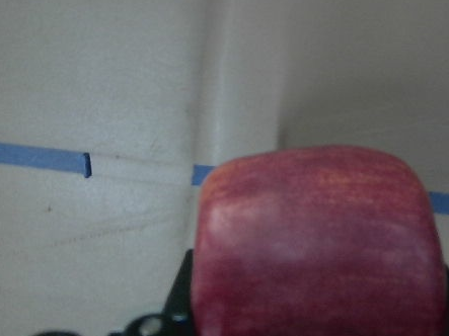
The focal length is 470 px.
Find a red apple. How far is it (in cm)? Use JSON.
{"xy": [317, 247], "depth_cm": 12.9}
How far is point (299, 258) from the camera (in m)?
0.128
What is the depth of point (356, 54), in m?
0.195
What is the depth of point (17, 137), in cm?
21.0
